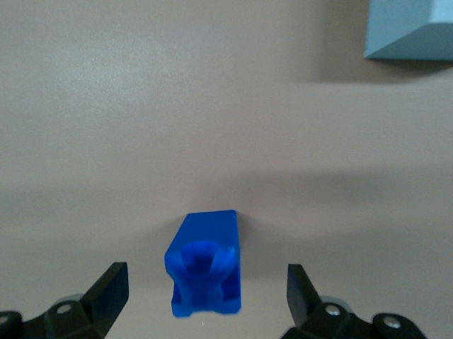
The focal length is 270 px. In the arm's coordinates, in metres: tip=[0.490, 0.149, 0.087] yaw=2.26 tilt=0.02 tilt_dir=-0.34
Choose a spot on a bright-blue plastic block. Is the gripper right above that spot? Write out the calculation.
Bright-blue plastic block: pixel (202, 256)
Spot straight below the gripper: (215, 246)
Gap right in the picture ≈ -0.009 m
Gap up in the picture ≈ -0.007 m
Picture right, in the arm's axes = (cos(yaw), sin(yaw)) = (cos(2.26), sin(2.26)) = (-0.636, 0.772)
Picture up, in the arm's axes = (-sin(yaw), cos(yaw)) = (-0.772, -0.636)
Move = gap right × picture right + gap up × picture up = -0.009 × (-0.636, 0.772) + (-0.007) × (-0.772, -0.636) = (0.011, -0.002) m
Goal = tip + move = (0.490, 0.149) + (0.011, -0.002) = (0.501, 0.147) m
Length of the move = √(0.011² + (-0.002)²) = 0.011 m
Lined up (within 0.02 m)? 0.011 < 0.02, so yes
